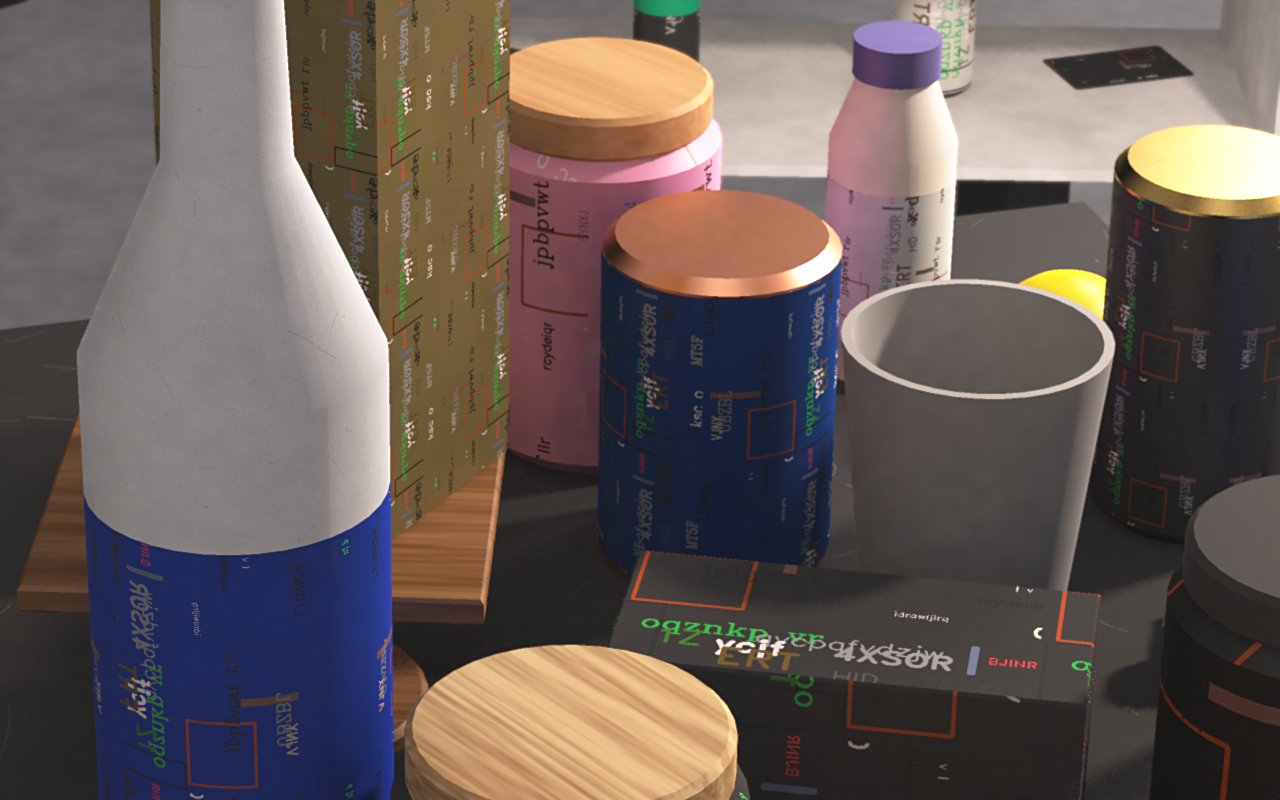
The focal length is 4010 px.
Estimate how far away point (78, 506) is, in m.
1.14
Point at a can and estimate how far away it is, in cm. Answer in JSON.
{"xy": [717, 379], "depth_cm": 121.5}
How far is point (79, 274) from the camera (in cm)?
348.6
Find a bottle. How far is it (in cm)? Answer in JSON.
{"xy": [891, 166], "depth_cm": 134.9}
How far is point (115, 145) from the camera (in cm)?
373.9
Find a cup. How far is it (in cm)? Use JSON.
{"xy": [972, 451], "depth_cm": 114.0}
